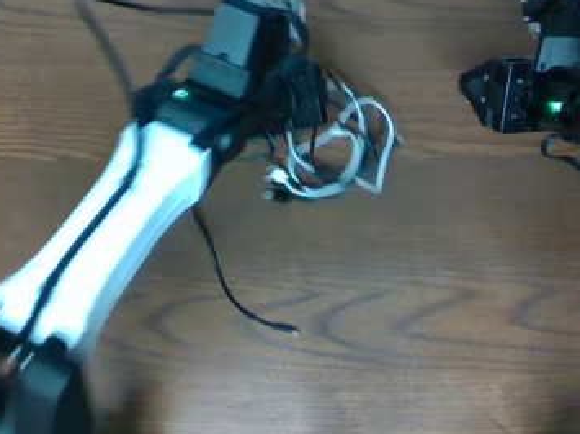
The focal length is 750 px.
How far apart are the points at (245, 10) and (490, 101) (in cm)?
26.2
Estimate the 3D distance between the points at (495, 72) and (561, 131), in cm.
8.1
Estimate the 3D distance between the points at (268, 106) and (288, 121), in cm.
4.9
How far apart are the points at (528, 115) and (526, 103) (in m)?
0.011
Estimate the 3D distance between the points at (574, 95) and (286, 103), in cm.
25.1
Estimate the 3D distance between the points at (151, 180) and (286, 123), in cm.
22.5
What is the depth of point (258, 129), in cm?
67.3
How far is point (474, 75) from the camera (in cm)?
73.8
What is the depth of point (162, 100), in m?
0.560
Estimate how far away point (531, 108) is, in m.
0.675
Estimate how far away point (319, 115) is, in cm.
69.5
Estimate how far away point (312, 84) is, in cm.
69.2
